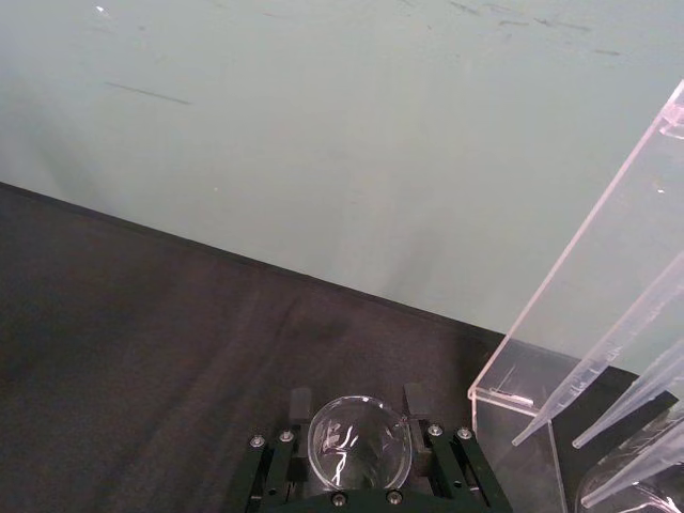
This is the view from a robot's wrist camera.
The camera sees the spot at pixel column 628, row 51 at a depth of 39 centimeters.
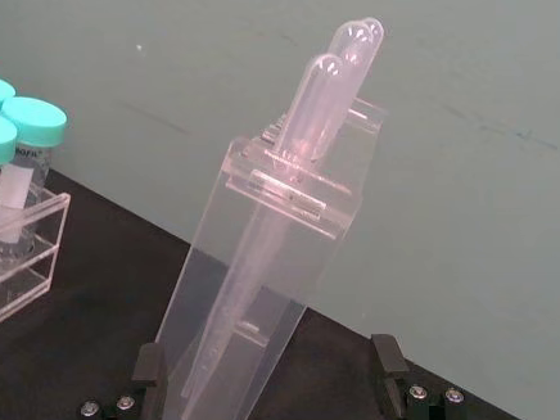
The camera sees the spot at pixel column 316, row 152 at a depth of 17 centimeters.
